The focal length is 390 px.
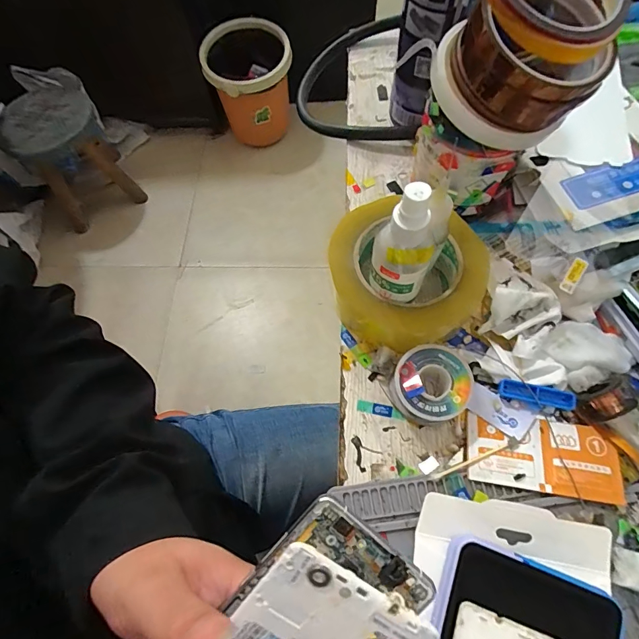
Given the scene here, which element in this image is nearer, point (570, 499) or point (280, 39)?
point (570, 499)

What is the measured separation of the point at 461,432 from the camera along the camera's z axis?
0.960ft

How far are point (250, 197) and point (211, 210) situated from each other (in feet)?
0.474

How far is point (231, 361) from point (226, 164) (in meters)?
0.790

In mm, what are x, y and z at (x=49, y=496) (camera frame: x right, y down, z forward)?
(-151, 99, 220)

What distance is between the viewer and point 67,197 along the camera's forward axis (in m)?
1.292

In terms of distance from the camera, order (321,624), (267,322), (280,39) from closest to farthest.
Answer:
(321,624) < (267,322) < (280,39)

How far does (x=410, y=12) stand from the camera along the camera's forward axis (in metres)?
0.334

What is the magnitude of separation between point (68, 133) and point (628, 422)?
1391 millimetres

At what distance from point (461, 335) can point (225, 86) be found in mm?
1194

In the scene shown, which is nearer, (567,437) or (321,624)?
(321,624)

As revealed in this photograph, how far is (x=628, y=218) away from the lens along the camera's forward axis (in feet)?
0.999

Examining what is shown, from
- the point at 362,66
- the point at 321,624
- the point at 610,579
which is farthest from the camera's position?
the point at 362,66

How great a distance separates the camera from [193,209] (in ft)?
4.484

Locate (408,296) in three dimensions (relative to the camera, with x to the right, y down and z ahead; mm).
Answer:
(65, -17, 288)

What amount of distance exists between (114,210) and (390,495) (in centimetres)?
146.3

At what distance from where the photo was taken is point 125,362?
1.033ft

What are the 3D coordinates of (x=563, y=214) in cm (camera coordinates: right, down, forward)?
(19.3, -8.3, 31.1)

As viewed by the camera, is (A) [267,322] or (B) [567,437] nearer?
(B) [567,437]

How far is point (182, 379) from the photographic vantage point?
43.52 inches

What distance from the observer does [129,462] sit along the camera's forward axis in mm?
241

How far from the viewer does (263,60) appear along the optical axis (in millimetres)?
1316

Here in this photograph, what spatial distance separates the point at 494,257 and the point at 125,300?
1.160 metres
